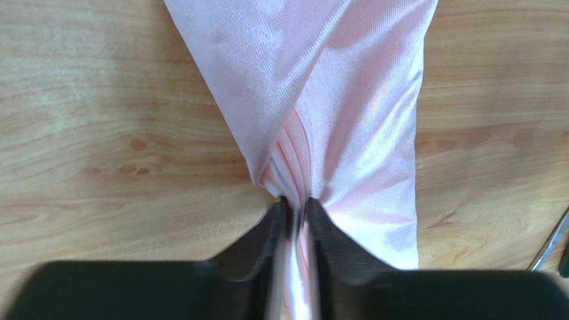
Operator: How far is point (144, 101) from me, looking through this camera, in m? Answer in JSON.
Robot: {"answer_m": 0.113}
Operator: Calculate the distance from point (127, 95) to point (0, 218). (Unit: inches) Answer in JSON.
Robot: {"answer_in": 2.5}
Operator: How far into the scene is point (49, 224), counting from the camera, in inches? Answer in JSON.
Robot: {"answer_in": 4.8}
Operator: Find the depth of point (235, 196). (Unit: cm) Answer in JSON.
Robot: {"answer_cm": 14.5}
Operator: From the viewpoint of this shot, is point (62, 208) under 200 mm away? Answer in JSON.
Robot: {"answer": true}
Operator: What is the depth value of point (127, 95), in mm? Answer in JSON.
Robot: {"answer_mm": 110}
